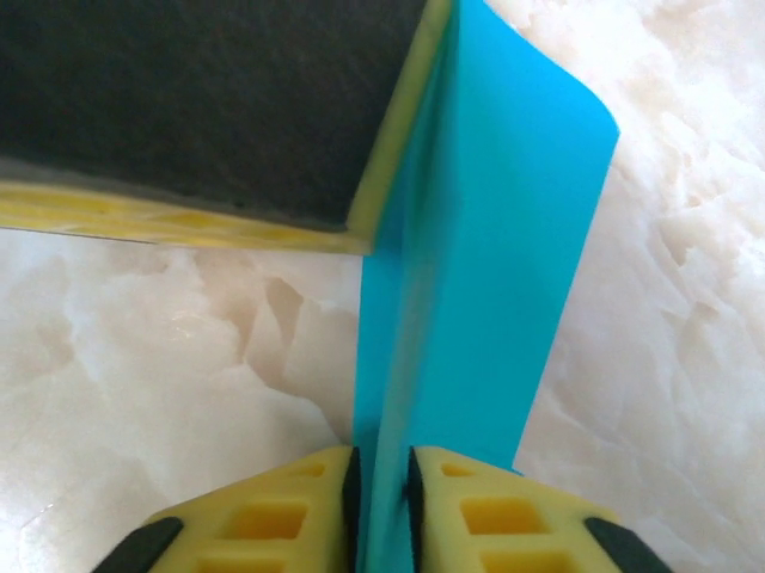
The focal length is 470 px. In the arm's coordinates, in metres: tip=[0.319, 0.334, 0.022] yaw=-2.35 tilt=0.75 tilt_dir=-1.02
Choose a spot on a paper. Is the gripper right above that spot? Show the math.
Paper: at (477, 240)
Spot straight below the gripper: (376, 465)
Error right in the picture: about 0.026 m
Error up in the picture: about 0.054 m
Picture right, in the arm's axes = (cos(yaw), sin(yaw)) = (cos(-2.35), sin(-2.35)) = (-0.703, -0.711)
Picture up, in the arm's axes = (-sin(yaw), cos(yaw)) = (0.711, -0.703)
Move = error right * picture right + error up * picture up = 0.026 * (-0.703, -0.711) + 0.054 * (0.711, -0.703) = (0.020, -0.056) m
New position = tip + move = (0.319, 0.334) + (0.020, -0.056) = (0.339, 0.278) m
Distance to move = sqrt(0.020^2 + (-0.056)^2) = 0.059 m
Lined up (within 0.02 m)? 0.059 >= 0.02, so no
